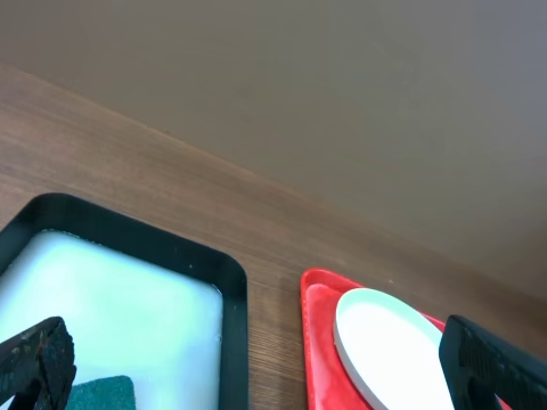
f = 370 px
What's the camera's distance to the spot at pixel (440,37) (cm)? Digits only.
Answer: 53.0
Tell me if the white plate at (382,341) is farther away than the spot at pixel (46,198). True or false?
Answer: True
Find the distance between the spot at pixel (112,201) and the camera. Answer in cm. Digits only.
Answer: 37.6
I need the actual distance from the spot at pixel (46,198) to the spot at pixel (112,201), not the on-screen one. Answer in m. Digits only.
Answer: 0.089
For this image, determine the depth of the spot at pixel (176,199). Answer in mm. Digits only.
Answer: 437
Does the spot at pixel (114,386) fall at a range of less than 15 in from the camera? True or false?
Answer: True
